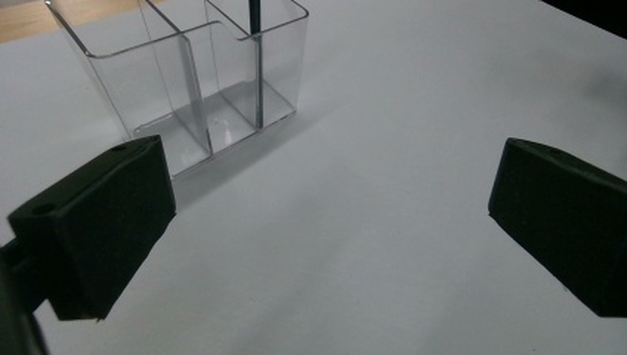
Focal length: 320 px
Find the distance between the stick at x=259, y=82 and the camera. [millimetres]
Approximately 212 mm.

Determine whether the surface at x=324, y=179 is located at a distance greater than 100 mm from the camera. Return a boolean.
True

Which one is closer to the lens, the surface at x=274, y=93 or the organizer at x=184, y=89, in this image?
It looks like the organizer at x=184, y=89 is nearer.

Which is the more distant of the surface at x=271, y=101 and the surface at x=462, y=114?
The more distant is the surface at x=462, y=114.

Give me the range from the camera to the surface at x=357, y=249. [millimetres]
210 mm from the camera.

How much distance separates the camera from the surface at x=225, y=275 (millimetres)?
191 mm.

